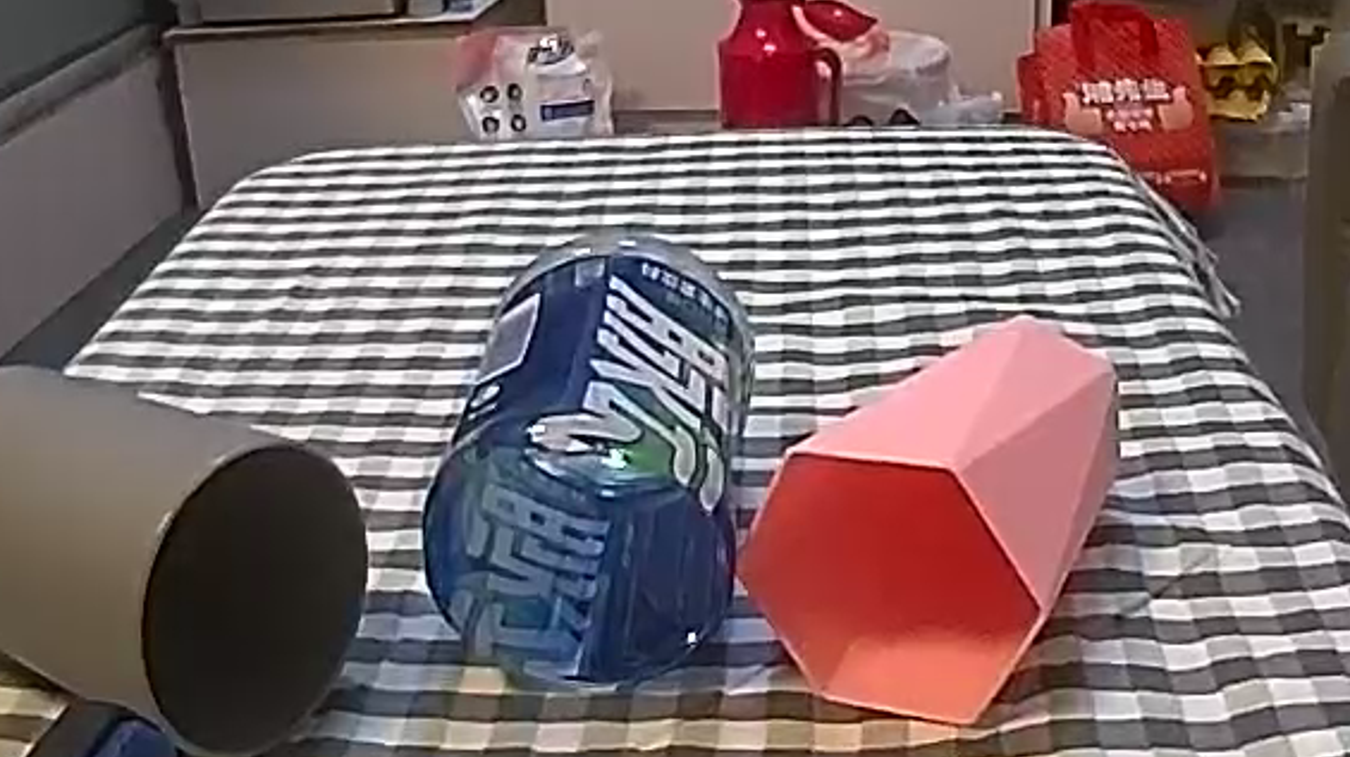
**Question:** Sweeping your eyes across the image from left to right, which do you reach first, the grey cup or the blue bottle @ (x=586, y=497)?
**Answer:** the grey cup

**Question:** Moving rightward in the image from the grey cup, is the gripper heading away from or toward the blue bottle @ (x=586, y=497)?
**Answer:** toward

